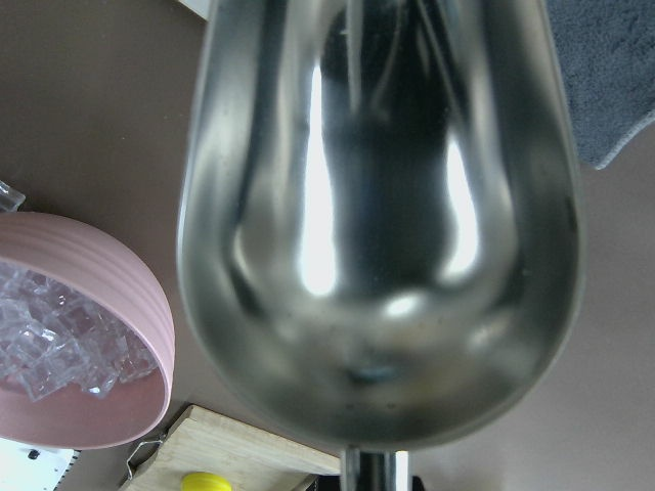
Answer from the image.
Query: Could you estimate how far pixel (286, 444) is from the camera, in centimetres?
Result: 51.8 cm
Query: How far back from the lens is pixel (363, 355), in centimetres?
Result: 13.3 cm
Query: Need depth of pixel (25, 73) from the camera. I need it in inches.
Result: 11.3 in
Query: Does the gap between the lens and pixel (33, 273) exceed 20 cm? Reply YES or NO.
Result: YES
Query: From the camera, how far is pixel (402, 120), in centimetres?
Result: 17.1 cm
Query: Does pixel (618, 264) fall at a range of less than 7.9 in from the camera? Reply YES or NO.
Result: NO
